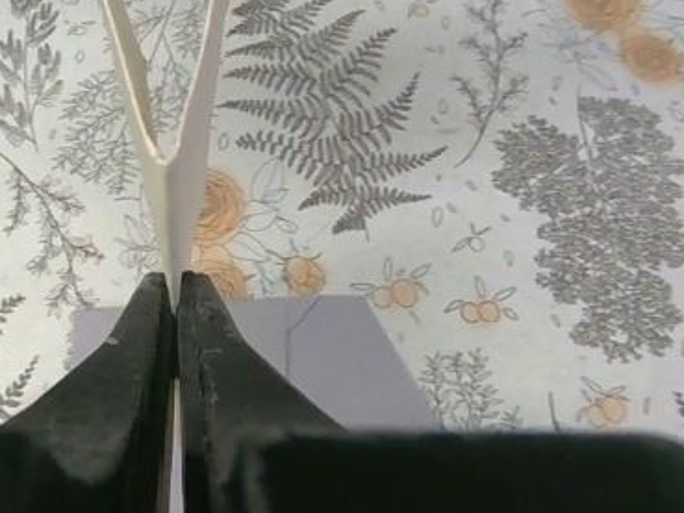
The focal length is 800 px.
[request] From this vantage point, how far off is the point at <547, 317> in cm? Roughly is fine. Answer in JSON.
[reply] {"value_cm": 37}
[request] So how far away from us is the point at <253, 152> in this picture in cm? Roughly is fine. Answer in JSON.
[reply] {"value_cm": 38}
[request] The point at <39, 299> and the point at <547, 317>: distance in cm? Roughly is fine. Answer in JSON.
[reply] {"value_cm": 22}
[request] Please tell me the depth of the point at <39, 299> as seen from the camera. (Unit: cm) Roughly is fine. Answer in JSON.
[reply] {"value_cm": 34}
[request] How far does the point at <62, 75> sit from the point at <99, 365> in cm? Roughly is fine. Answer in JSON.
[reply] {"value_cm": 33}
